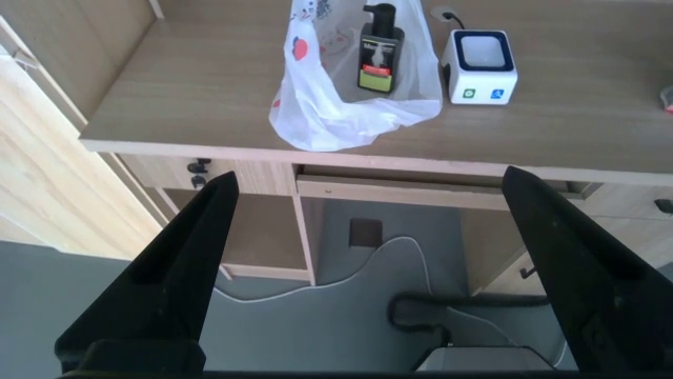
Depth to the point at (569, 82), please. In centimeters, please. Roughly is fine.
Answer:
Looks like 61 cm.
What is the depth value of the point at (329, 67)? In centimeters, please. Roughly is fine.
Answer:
It's roughly 62 cm from the lens.
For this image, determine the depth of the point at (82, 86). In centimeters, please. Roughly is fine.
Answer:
It's about 56 cm away.
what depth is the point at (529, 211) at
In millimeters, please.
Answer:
The point at (529, 211) sits about 111 mm away.
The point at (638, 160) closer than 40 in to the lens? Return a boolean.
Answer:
True
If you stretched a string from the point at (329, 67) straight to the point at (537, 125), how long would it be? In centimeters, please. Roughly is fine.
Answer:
36 cm or so.
